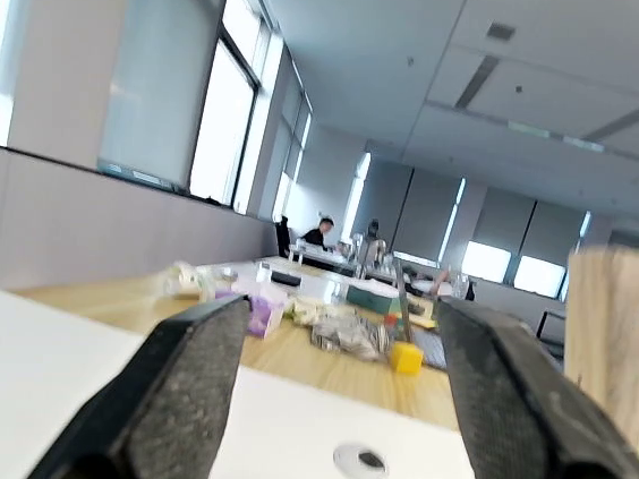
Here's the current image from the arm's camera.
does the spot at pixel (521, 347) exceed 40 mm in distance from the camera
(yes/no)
Yes
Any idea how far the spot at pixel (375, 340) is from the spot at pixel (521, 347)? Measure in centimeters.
Just about 70.5 cm.
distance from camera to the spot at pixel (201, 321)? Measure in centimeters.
Depth: 7.1 cm.
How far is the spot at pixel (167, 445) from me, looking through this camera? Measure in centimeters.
I'd say 5.7 cm.
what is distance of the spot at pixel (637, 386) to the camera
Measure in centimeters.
Looks like 15.7 cm.
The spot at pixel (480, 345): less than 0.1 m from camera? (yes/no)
Yes
